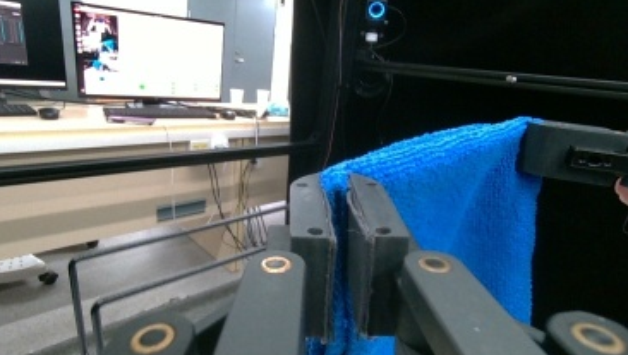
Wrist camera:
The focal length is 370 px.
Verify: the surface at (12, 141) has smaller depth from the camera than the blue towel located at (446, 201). No.
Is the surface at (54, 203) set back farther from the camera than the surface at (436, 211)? Yes.
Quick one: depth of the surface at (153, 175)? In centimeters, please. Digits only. 141.1
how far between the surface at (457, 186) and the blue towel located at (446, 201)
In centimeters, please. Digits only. 1.0
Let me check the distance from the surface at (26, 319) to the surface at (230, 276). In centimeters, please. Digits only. 81.7
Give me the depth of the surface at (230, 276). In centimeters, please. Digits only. 177.8
